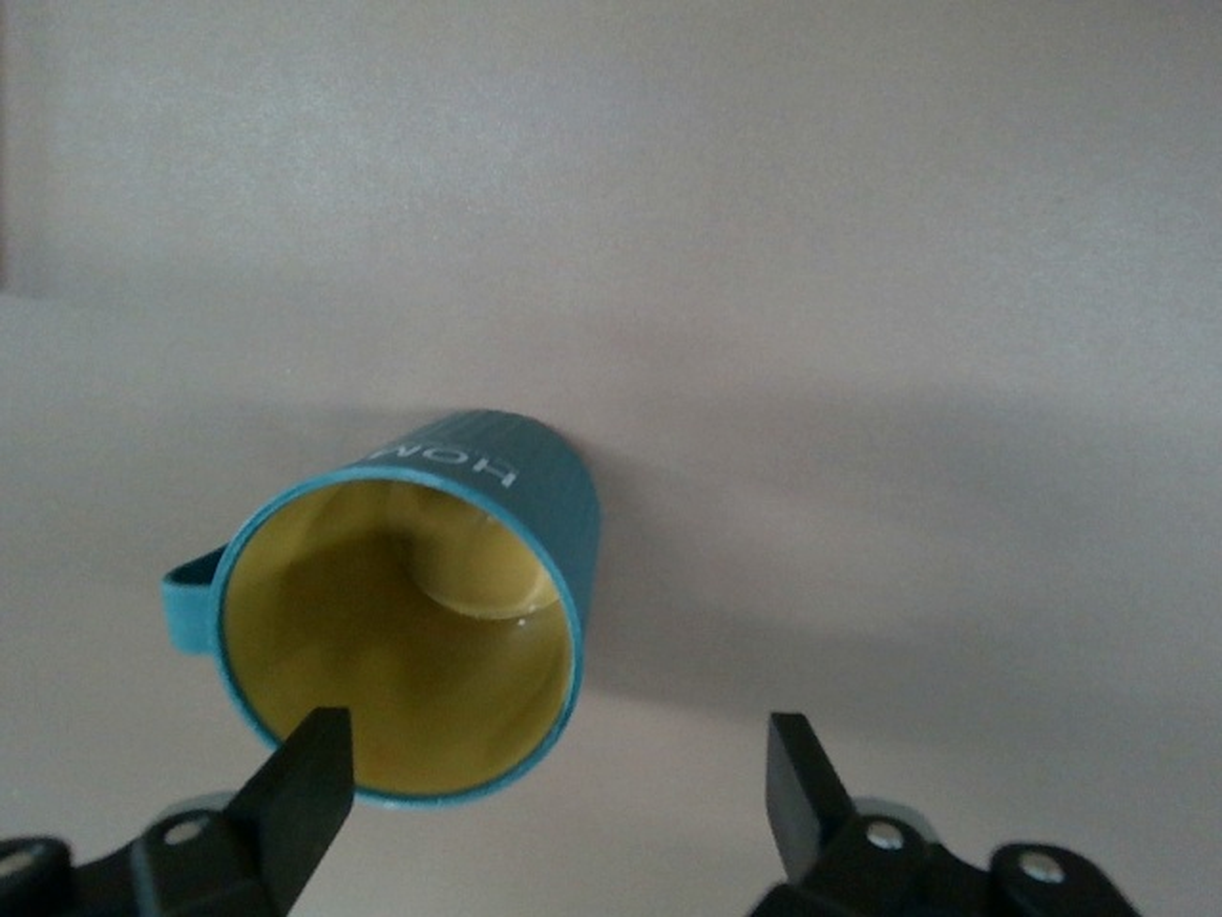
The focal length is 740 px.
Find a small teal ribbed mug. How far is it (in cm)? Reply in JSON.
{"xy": [409, 587], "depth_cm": 24.9}
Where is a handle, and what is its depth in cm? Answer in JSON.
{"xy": [188, 583], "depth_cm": 17.8}
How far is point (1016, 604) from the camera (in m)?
0.243
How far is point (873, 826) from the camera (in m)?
0.107
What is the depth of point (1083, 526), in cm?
23.6
